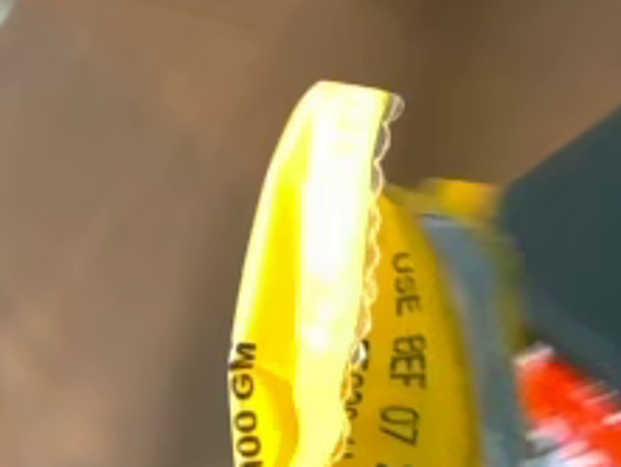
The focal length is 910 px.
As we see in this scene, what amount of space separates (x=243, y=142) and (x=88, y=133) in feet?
0.611

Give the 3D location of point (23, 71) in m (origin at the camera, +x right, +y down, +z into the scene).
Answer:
(-0.267, -0.148, 0.845)

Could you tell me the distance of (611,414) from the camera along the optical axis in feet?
1.087

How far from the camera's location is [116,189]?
67.7cm

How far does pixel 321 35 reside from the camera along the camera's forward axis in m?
0.593

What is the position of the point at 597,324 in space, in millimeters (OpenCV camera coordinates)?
(97, 32, 315)

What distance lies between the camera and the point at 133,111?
2.294 feet

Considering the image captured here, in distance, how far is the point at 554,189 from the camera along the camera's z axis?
37.2cm

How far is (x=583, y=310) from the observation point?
0.321 m

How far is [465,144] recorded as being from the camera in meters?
0.486

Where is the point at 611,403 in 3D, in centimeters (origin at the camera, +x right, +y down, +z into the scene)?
(10.8, 6.2, 33.2)

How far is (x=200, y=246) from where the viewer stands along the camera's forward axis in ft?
1.935

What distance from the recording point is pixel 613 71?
44.7 cm
